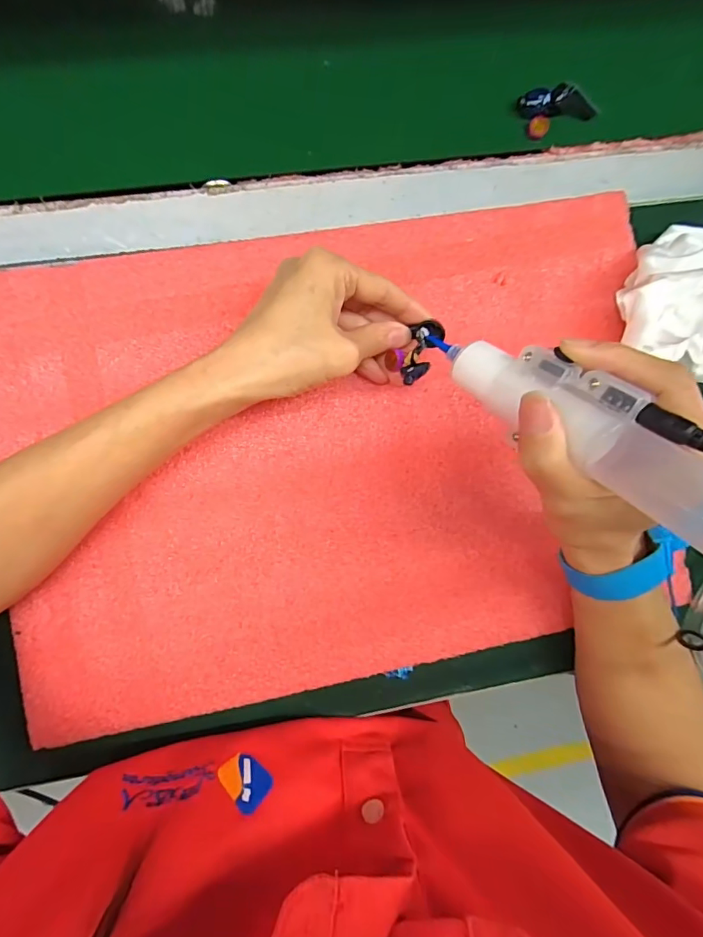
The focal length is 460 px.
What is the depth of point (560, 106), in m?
0.289
